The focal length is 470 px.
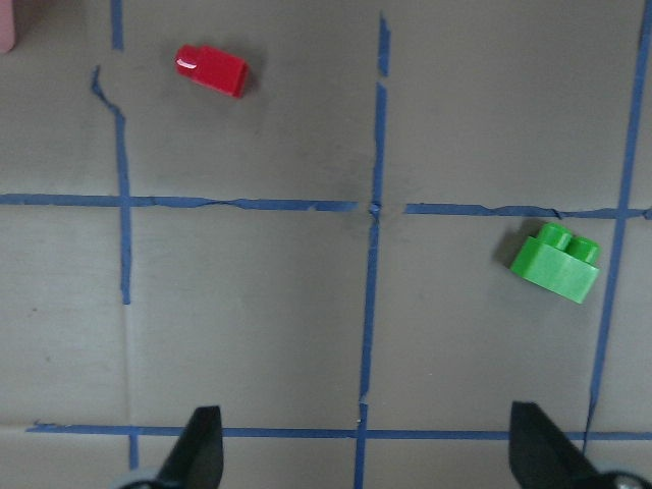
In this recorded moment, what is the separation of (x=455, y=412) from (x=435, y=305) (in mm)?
120

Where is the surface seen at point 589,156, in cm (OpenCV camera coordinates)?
(24.6, -8.3, 44.6)

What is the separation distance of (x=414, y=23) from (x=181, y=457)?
40.9 cm

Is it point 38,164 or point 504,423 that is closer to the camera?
point 38,164

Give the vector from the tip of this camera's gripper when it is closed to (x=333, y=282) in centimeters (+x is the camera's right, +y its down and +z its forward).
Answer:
(-0.6, -2.0, 30.6)

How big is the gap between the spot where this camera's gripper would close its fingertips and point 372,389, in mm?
343

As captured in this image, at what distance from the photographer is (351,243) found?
45.8 centimetres

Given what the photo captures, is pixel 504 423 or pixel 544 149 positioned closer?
pixel 544 149

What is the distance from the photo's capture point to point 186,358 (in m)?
0.480

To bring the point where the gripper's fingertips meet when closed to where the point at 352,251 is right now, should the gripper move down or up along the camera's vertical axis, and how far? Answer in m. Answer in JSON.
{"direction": "up", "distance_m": 0.051}

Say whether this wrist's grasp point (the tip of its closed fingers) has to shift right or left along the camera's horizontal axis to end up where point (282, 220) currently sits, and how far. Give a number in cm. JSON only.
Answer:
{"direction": "left", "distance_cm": 5.5}

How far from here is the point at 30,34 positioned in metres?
0.418

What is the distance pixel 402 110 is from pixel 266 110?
0.125 meters

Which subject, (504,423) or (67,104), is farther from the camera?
(504,423)

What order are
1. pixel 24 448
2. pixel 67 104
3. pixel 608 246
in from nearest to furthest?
1. pixel 67 104
2. pixel 608 246
3. pixel 24 448

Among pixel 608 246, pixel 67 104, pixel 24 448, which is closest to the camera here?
pixel 67 104

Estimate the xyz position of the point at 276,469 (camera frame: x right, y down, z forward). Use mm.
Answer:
(-55, 240, 505)

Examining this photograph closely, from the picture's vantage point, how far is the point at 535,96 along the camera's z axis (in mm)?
434

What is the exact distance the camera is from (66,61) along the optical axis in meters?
0.423

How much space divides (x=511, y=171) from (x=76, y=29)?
1.362ft

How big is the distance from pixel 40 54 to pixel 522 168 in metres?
0.452

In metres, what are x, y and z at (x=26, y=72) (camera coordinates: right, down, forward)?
(-0.271, -0.155, 0.424)

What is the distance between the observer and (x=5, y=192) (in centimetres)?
44.5

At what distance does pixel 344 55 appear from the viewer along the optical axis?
1.393 ft

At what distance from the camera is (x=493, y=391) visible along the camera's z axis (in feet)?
1.610

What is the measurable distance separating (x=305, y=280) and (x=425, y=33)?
0.253 meters

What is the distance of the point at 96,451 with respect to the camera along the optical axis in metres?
0.499
